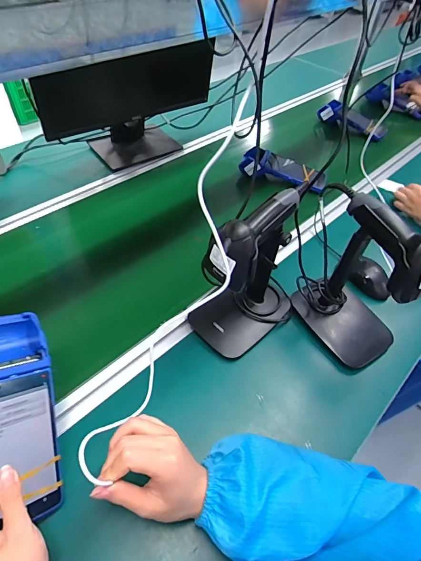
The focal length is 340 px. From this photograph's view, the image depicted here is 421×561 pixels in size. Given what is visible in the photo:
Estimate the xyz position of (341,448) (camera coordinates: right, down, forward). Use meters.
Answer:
(0.184, 0.236, 0.476)

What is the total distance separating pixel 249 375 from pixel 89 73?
0.771 m

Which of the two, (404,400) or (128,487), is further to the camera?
(404,400)

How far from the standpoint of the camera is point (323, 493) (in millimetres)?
385

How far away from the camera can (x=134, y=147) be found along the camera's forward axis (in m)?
0.953

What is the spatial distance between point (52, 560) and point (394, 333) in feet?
1.906

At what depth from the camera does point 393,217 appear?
43.9cm

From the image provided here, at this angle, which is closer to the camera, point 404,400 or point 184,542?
point 184,542

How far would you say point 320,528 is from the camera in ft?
1.186

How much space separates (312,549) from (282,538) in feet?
0.105

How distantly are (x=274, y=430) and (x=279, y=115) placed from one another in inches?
53.49

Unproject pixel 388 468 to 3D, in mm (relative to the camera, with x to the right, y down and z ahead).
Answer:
(801, 846, 1524)

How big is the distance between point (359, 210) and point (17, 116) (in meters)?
1.724

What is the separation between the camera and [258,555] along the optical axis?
354 mm

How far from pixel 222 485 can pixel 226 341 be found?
0.726ft

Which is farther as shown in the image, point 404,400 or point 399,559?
point 404,400

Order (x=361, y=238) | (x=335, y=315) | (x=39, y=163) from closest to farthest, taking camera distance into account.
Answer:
1. (x=361, y=238)
2. (x=335, y=315)
3. (x=39, y=163)

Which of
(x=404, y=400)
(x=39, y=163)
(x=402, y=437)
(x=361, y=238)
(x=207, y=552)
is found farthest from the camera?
(x=402, y=437)

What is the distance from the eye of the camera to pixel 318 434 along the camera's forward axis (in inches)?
19.23

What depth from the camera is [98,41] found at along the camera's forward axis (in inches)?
16.07

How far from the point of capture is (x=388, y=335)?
0.585m

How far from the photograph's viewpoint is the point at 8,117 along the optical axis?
158.0 centimetres

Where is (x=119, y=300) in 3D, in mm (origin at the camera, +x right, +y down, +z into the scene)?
(-172, 37, 641)
